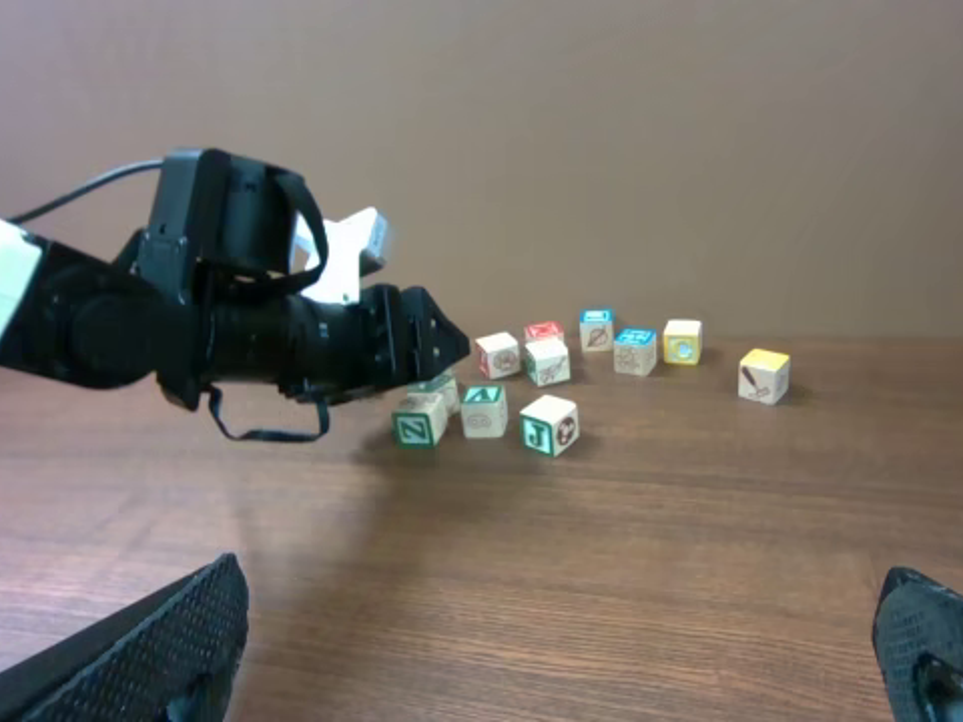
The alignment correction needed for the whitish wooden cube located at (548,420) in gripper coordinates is 1 cm left and 16 cm down.
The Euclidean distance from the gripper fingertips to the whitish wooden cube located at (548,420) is 36 cm.
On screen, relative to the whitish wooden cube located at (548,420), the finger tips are lower.
